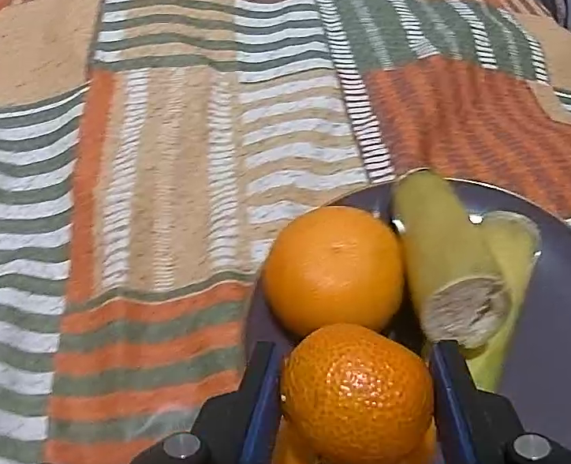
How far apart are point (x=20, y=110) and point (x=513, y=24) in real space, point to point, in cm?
Approximately 46.6 cm.

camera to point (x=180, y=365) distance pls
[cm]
Approximately 22.1 cm.

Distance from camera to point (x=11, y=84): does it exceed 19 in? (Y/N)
N.

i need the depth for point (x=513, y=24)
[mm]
Approximately 429 mm.

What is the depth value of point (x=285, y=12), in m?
Approximately 0.411 m.

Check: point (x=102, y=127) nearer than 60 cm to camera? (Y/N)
Y.

